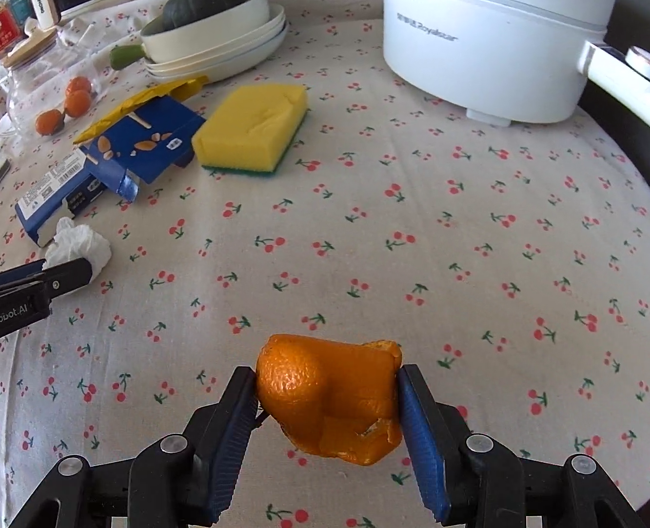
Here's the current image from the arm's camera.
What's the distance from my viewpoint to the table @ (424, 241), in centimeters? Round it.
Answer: 19 centimeters
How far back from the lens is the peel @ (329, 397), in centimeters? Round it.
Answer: 10 centimeters
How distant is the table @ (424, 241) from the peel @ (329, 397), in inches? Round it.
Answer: 5 inches
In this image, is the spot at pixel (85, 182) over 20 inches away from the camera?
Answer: No
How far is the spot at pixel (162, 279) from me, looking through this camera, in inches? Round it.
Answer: 7 inches
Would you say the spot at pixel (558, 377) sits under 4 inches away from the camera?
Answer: No
